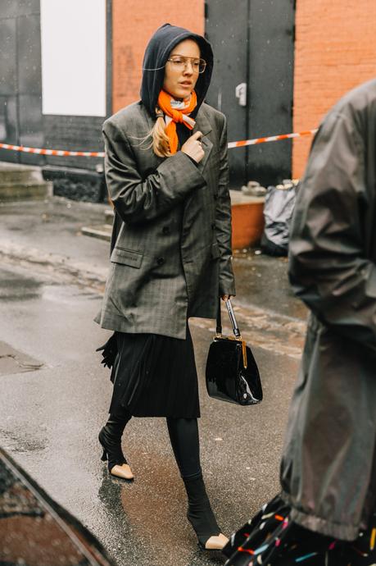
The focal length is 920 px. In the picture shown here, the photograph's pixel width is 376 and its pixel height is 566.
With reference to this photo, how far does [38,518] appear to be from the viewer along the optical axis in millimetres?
2105

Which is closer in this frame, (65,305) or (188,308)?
(188,308)

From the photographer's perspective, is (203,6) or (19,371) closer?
(19,371)

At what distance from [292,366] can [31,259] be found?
15.6 feet

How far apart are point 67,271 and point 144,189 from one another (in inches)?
242

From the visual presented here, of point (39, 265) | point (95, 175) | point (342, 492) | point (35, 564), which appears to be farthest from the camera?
point (95, 175)

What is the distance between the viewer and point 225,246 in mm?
4059

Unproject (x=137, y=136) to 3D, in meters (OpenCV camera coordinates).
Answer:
(-0.21, -0.62, 3.86)

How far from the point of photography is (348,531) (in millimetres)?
2279

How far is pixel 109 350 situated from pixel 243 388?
2.32 ft

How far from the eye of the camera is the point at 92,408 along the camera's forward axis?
5.50m

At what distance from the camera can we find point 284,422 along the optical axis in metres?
5.34

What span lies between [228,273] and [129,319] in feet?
1.70

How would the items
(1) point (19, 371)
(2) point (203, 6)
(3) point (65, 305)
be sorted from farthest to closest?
(2) point (203, 6) > (3) point (65, 305) > (1) point (19, 371)

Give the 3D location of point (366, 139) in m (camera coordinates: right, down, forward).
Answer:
(0.44, -0.36, 2.27)

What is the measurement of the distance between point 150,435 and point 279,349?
2070 millimetres

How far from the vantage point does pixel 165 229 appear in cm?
384

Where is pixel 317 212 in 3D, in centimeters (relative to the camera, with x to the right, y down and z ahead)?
(32, -17, 225)

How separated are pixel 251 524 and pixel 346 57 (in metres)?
8.43

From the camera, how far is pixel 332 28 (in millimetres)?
10391

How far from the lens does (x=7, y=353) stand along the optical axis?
6.63m

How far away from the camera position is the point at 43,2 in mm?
15867

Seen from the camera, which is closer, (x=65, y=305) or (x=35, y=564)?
(x=35, y=564)
